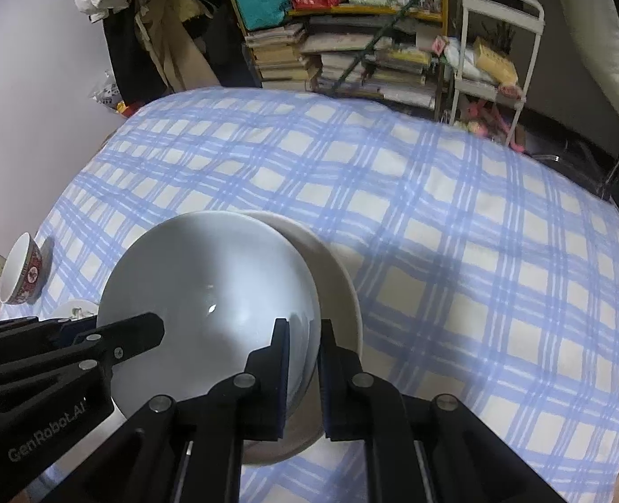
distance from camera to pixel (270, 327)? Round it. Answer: approximately 6 inches
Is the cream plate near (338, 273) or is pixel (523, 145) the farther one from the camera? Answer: pixel (523, 145)
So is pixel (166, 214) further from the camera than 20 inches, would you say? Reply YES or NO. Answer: NO
